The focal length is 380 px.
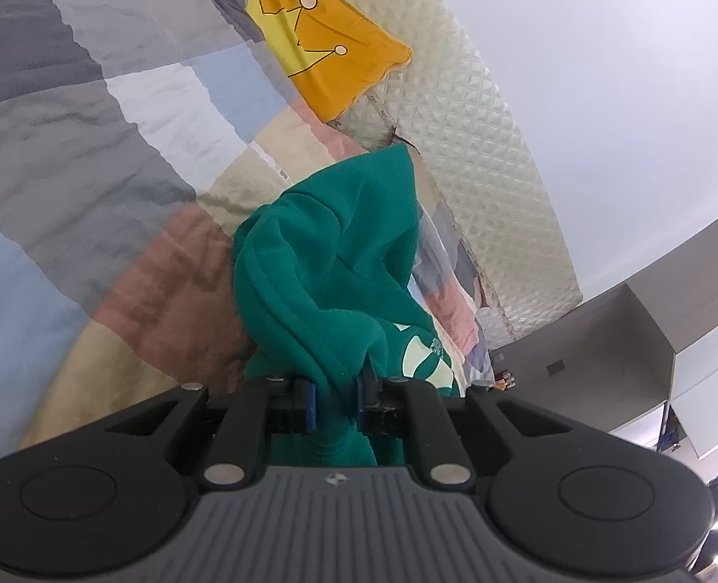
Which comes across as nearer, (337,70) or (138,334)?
(138,334)

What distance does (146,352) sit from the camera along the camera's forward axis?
212 millimetres

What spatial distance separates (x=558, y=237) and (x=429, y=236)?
67.2 centimetres

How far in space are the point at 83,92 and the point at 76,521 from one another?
33.9 centimetres

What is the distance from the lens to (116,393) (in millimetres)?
179

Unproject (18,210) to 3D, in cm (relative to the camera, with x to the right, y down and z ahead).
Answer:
(-20.3, -4.5, 15.7)

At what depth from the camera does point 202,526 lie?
1.84 inches

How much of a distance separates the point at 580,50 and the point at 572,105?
0.697 feet

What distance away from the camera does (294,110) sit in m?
0.70

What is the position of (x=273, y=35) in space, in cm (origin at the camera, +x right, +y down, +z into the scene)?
(-19.5, -60.3, 73.8)

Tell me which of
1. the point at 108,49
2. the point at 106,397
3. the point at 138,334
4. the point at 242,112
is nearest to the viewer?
the point at 106,397

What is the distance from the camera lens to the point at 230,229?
357mm

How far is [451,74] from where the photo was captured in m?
1.00

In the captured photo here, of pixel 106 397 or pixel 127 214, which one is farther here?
pixel 127 214

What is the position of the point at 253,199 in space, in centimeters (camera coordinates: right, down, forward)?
(-12.4, -10.9, 43.0)

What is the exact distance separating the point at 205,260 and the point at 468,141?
3.414ft

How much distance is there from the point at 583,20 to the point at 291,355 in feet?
4.87

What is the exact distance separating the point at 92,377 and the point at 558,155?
4.722 feet

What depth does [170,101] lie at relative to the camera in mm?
348

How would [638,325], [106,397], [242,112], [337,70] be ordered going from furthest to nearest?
[638,325]
[337,70]
[242,112]
[106,397]

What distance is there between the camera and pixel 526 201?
120.7 centimetres

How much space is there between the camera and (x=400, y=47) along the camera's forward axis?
0.90m

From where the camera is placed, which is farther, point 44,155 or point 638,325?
point 638,325
